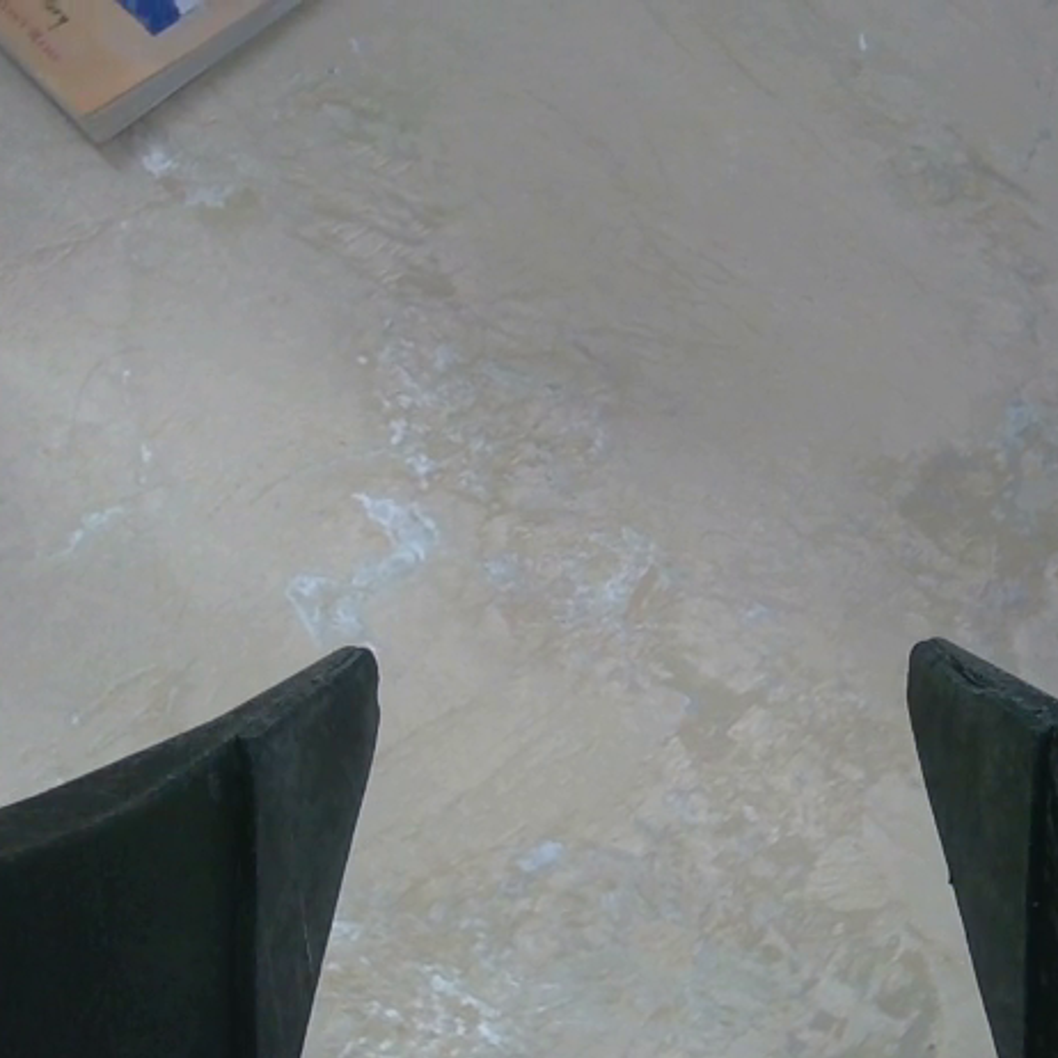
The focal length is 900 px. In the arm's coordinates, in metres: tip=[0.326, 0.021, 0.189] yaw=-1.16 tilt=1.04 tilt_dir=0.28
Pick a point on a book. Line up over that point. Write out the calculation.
Book: at (108, 58)
Where the gripper would land: (532, 668)
Gap right in the picture ≈ -0.148 m
Gap up in the picture ≈ 0.203 m
Picture right, in the arm's axes = (cos(yaw), sin(yaw)) = (cos(-1.16), sin(-1.16)) = (0.399, -0.917)
Picture up, in the arm's axes = (-sin(yaw), cos(yaw)) = (0.917, 0.399)
Move = gap right × picture right + gap up × picture up = -0.148 × (0.399, -0.917) + 0.203 × (0.917, 0.399) = (0.127, 0.217) m
Goal = tip + move = (0.326, 0.021) + (0.127, 0.217) = (0.453, 0.238) m
Distance to move = √(0.127² + 0.217²) = 0.251 m
Lined up already (within 0.02 m)? 0.251 ≥ 0.02, so no
